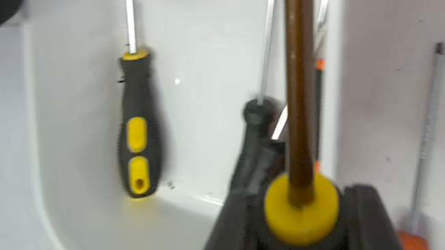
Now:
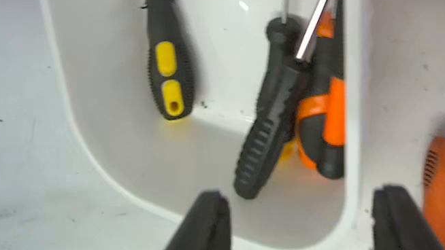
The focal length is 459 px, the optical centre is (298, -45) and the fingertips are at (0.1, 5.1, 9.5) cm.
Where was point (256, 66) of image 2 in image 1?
[230, 147]
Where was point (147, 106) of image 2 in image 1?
[112, 184]
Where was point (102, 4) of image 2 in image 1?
[81, 79]
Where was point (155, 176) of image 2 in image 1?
out of view
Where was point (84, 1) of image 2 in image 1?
[64, 75]
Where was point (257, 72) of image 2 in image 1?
[231, 152]
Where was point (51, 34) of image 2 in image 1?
[30, 104]
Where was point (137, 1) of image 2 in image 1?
[115, 76]
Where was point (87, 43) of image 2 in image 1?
[62, 117]
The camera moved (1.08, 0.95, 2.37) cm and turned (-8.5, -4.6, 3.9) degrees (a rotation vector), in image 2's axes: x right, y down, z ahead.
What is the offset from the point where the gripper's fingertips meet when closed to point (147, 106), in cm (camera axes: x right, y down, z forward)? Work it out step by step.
In image 1: (112, 184)
Lens distortion: small
Corrected for the turn = (112, 184) rotated by (8.5, 4.6, -3.9) degrees = (176, 109)
Disparity in x = 176 - 147 = 29 px
Pixels from centre = 176 - 298 = -122 px
Depth = (focal length * move right - pixels from centre * move ahead) / disparity = (459 * 1.08 - (-122) * 2.37) / 29 = (495.72 - (-289.14)) / 29 = 784.86 / 29 = 27.1 cm
Right of the camera: about -8.9 cm
Down from the camera: about 8.4 cm
From the fingertips = (right, down, depth) - fingertips = (-8.9, 8.4, 27.1) - (0.1, 5.1, 9.5) = (-9.0, 3.3, 17.6) cm
Between the fingers? no
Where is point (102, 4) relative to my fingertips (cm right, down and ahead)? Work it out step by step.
In image 1: (81, 79)
Lens distortion: small
Corrected for the turn = (81, 79) rotated by (8.5, 4.6, -3.9) degrees = (136, 18)
Disparity in x = 136 - 102 = 34 px
Pixels from centre = 136 - 298 = -162 px
Depth = (focal length * move right - pixels from centre * move ahead) / disparity = (459 * 1.08 - (-162) * 2.37) / 34 = (495.72 - (-383.94)) / 34 = 879.66 / 34 = 25.9 cm
Right of the camera: about -11.1 cm
Down from the camera: about 2.6 cm
From the fingertips = (right, down, depth) - fingertips = (-11.1, 2.6, 25.9) - (0.1, 5.1, 9.5) = (-11.2, -2.5, 16.4) cm
Between the fingers? no
